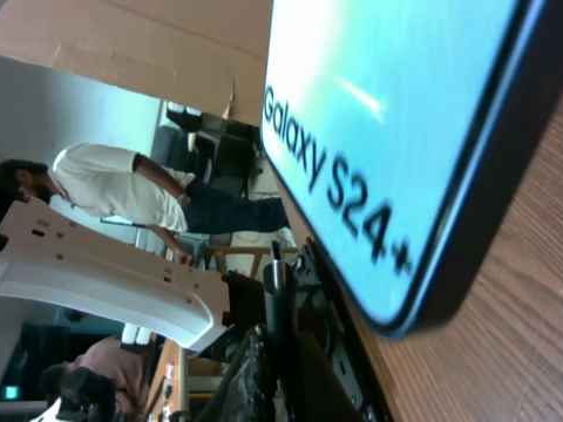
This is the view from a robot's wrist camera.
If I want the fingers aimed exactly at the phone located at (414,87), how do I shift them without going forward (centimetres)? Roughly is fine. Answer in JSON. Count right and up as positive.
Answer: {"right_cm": 1, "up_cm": 7}
